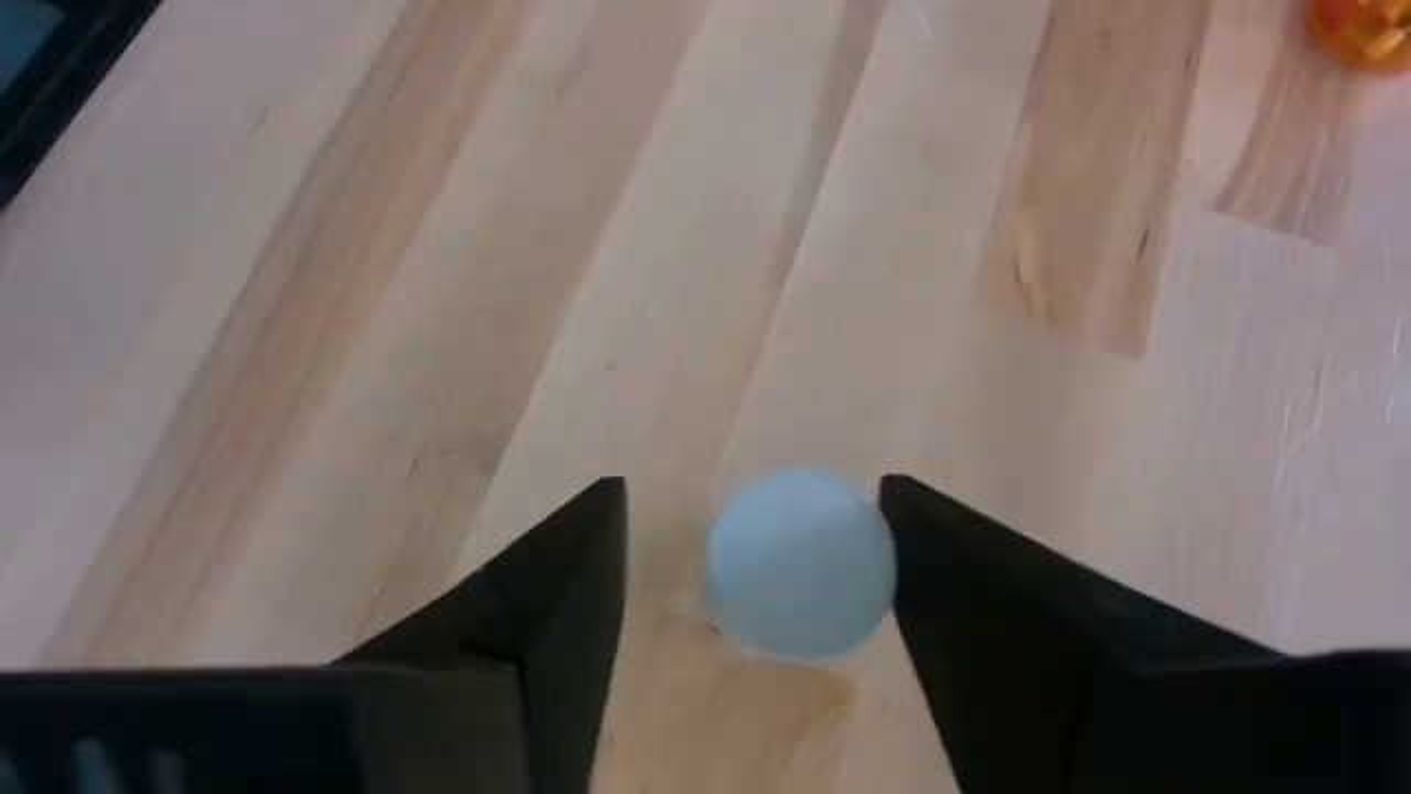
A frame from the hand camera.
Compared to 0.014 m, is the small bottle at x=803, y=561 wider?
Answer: Yes
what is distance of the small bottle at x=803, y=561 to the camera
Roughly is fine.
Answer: About 0.09 m
